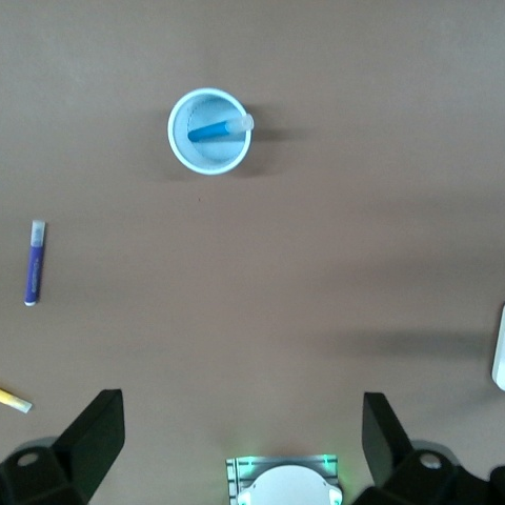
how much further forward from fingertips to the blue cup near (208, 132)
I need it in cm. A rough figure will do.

36

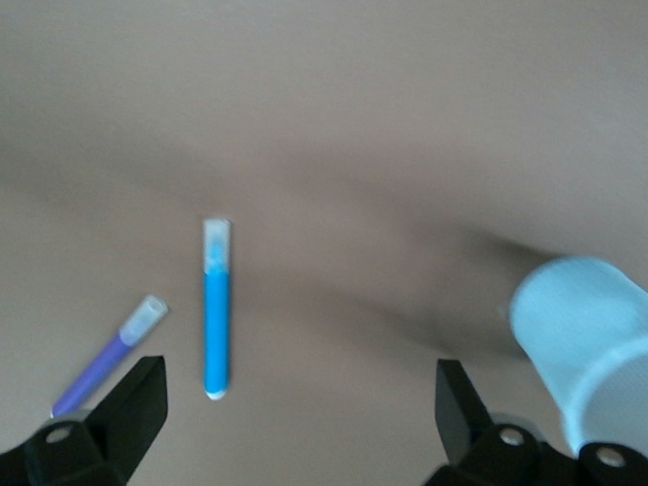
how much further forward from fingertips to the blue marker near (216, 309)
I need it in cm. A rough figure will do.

14

